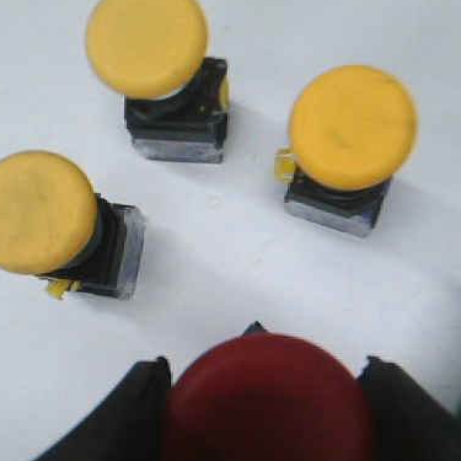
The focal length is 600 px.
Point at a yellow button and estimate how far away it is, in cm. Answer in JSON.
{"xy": [353, 124], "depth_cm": 17.9}
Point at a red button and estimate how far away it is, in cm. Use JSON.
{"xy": [268, 445], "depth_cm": 10.4}
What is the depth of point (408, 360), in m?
0.240
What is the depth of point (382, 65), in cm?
26.3
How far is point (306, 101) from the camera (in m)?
0.182
